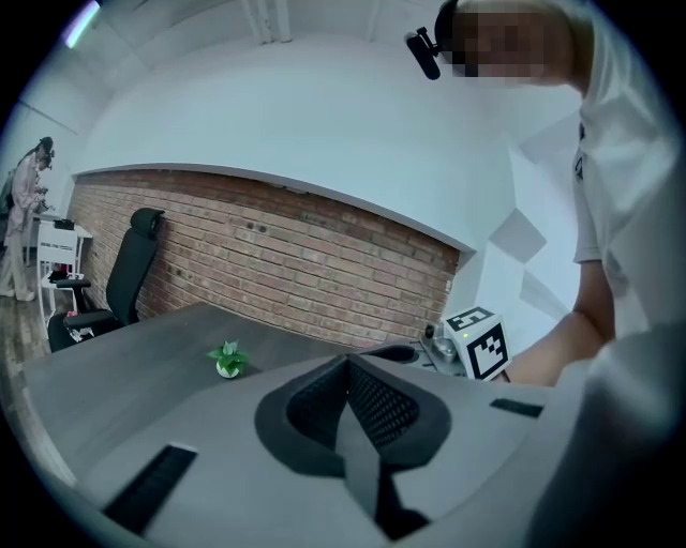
<question>how much behind the spot at pixel (471, 374) is the spot at pixel (273, 140)
Measure in inches.</question>
<answer>Something like 17.9 in.</answer>
<question>Which has more distance from the camera: the spot at pixel (244, 261) or the spot at pixel (376, 374)?</question>
<answer>The farther one is the spot at pixel (244, 261).</answer>
<question>Which has the lower depth value, the spot at pixel (256, 237) or the spot at pixel (274, 154)?</question>
<answer>The spot at pixel (274, 154) is closer to the camera.</answer>
<question>I'd like the distance from the camera to the spot at pixel (325, 208). Measure in inches.</question>
<answer>I'd say 29.6 in.</answer>
